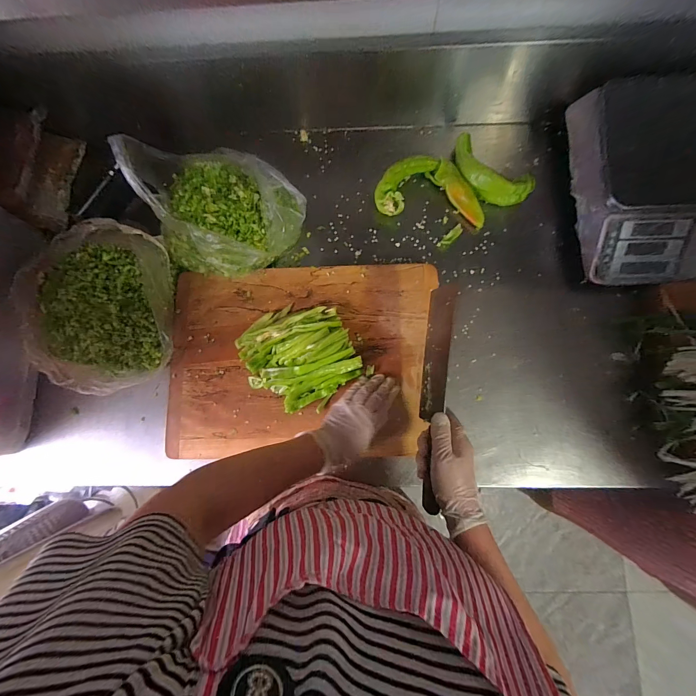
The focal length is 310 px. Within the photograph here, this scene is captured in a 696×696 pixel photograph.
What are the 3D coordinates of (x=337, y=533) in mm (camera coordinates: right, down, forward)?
(-14, 240, 403)

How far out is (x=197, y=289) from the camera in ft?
1.873

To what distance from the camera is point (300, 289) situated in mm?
577

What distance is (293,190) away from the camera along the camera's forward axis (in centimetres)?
52.9

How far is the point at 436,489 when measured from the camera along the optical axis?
394 mm

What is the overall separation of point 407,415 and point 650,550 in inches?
22.46

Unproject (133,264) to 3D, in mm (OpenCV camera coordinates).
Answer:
(-381, -148, 554)

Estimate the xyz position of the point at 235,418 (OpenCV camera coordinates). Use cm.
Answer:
(-19.4, 12.2, 53.9)

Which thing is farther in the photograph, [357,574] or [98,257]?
[98,257]

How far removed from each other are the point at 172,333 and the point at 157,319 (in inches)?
1.41

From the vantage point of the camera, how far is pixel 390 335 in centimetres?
55.2

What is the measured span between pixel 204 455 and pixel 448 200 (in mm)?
667

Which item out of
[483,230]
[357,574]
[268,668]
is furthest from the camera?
[483,230]

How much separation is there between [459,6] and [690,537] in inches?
38.75

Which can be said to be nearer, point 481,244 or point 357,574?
point 357,574

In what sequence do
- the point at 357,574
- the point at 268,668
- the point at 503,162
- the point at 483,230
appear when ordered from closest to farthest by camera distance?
the point at 268,668
the point at 357,574
the point at 483,230
the point at 503,162

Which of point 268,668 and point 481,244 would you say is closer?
point 268,668

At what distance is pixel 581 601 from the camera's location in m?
1.145

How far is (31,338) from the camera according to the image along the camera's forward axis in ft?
1.681

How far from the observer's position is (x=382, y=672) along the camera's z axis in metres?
0.172

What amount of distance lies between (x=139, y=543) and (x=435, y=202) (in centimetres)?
68.9

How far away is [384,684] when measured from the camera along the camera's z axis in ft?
0.548

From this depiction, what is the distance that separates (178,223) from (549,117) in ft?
2.415
